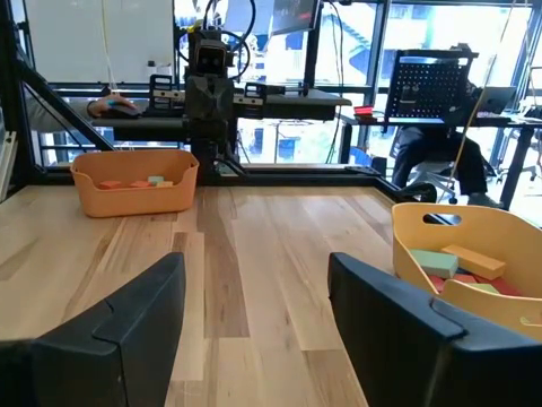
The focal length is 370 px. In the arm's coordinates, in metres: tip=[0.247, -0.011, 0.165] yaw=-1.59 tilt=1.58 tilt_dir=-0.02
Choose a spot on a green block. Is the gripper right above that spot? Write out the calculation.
Green block: at (438, 263)
Where the gripper would land: below the image
Offset right in the image ≈ 0.239 m
Offset up in the image ≈ 0.274 m
Image right, in the arm's axes = (cos(yaw), sin(yaw)) = (cos(-1.59), sin(-1.59)) = (-0.019, -1.000)
Image up, in the arm's axes = (-sin(yaw), cos(yaw)) = (1.000, -0.019)
Move = offset right × image right + offset up × image up = 0.239 × (-0.019, -1.000) + 0.274 × (1.000, -0.019) = (0.269, -0.244) m
New position = tip + move = (0.247, -0.011) + (0.269, -0.244) = (0.516, -0.255) m
Length of the move = √(0.269² + (-0.244)²) = 0.363 m
Lined up (within 0.02 m)? 0.363 ≥ 0.02, so no
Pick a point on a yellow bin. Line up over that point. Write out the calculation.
Yellow bin: at (541, 314)
Where the gripper would land: below the image
Offset right in the image ≈ 0.233 m
Offset up in the image ≈ 0.136 m
Image right, in the arm's axes = (cos(yaw), sin(yaw)) = (cos(-1.59), sin(-1.59)) = (-0.019, -1.000)
Image up, in the arm's axes = (-sin(yaw), cos(yaw)) = (1.000, -0.019)
Move = offset right × image right + offset up × image up = 0.233 × (-0.019, -1.000) + 0.136 × (1.000, -0.019) = (0.132, -0.236) m
New position = tip + move = (0.247, -0.011) + (0.132, -0.236) = (0.379, -0.247) m
Length of the move = √(0.132² + (-0.236)²) = 0.270 m
Lined up already (within 0.02 m)? 0.270 ≥ 0.02, so no
